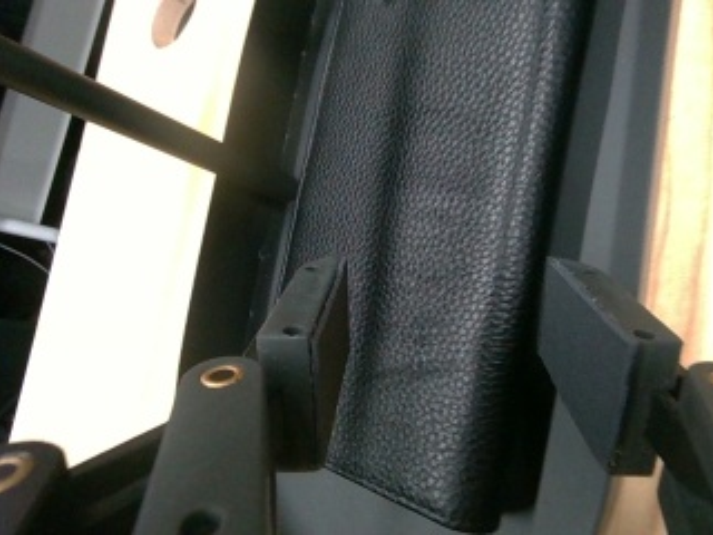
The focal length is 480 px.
Euclidean distance pixel (210, 79) to the wallet at pixel (440, 190)	186 millimeters
Euclidean distance pixel (326, 92) to pixel (700, 130)	129 millimeters
Euclidean distance pixel (395, 88) to pixel (152, 32)	236 millimeters
Euclidean distance pixel (377, 453) to pixel (475, 442)	31 millimeters
closest between pixel (377, 453) and pixel (152, 32)	pixel (377, 453)
lens-to-wallet at pixel (440, 190) distance	142 millimeters
distance camera to pixel (395, 88)	162 millimeters
